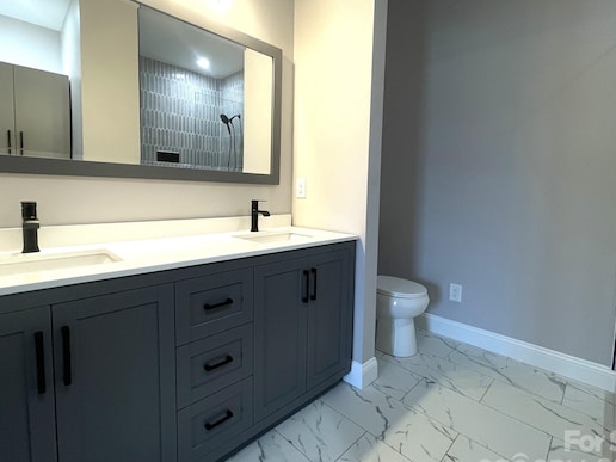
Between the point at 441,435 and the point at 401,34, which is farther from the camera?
the point at 401,34

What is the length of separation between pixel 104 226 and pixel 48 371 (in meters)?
0.65

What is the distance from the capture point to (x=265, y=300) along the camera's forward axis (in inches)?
51.5

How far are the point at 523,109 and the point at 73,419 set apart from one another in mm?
2508

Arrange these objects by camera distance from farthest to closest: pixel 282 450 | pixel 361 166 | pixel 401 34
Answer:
pixel 401 34 → pixel 361 166 → pixel 282 450

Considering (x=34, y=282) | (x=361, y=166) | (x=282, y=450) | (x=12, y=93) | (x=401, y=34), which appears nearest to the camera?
(x=34, y=282)

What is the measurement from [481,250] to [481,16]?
5.01 ft

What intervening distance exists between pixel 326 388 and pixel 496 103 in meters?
1.98

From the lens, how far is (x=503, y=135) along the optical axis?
2.02 meters

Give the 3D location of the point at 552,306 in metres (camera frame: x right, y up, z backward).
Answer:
(1.43, -0.44, -1.94)

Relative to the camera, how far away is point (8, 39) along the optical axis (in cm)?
107

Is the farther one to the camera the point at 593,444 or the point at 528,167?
the point at 528,167

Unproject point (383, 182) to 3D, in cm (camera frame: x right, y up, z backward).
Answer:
(62, 41, -264)

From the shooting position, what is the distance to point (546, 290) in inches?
77.0

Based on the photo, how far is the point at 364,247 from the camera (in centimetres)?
171

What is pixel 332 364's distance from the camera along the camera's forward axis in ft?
5.52

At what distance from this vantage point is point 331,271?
1.59m

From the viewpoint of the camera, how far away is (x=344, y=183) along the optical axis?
5.72 feet

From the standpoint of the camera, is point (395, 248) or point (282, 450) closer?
point (282, 450)

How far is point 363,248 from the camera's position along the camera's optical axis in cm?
171

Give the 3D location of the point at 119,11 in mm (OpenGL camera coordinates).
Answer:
(-782, 917, -1296)

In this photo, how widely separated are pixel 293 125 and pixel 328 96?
32cm

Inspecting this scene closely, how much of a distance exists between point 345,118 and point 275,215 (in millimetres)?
692
